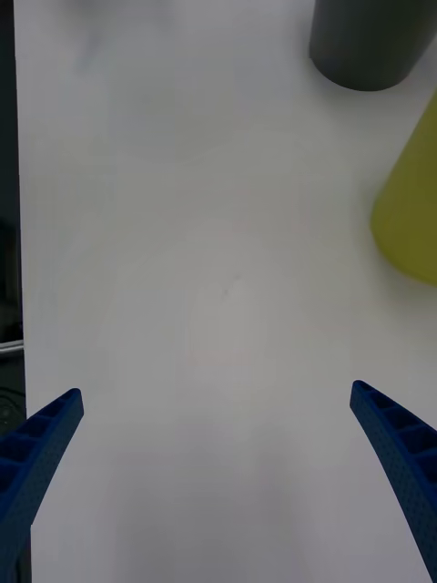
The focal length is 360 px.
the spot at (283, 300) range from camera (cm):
40.8
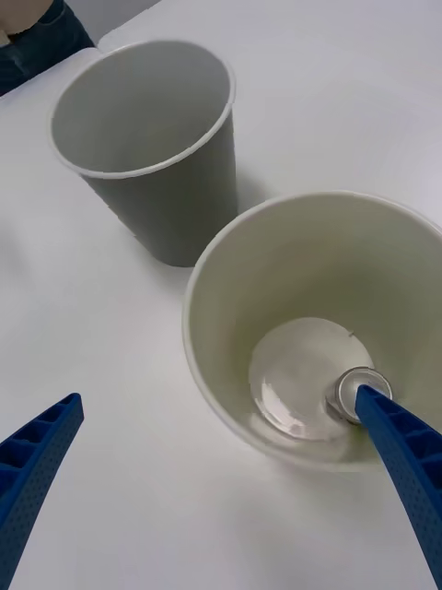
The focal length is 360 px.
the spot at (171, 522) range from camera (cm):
41.2
